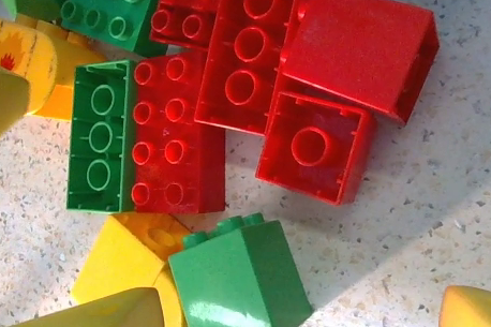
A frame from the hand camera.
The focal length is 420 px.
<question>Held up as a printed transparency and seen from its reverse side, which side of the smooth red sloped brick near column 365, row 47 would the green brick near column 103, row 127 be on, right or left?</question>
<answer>right</answer>
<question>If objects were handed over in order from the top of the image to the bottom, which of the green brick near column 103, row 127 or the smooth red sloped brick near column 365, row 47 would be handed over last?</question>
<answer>the green brick</answer>
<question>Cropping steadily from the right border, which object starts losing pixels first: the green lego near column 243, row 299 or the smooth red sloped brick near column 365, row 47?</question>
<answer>the smooth red sloped brick</answer>
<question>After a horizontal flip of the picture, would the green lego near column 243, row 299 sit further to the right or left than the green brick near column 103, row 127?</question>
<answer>left</answer>
